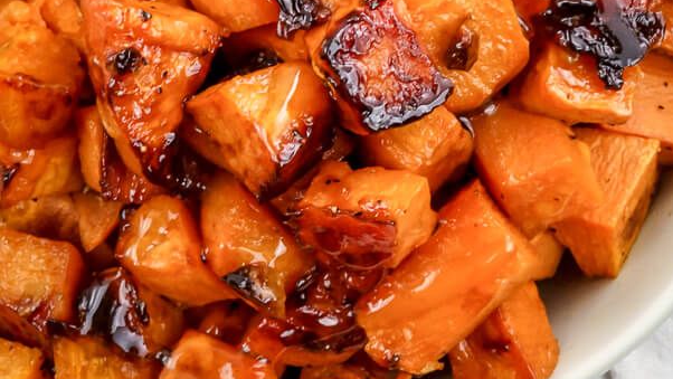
(1) Sanity check: how long is the sweet potato chunk at (446, 285) really (inches)?
Solution: 1.5 inches
(2) What would you say the width of the sweet potato chunk at (446, 285) is (inches)?
Solution: 0.8 inches
(3) Tell me the distance from the viewpoint to the sweet potato chunk at (446, 285). Use inches.
Solution: 13.3 inches
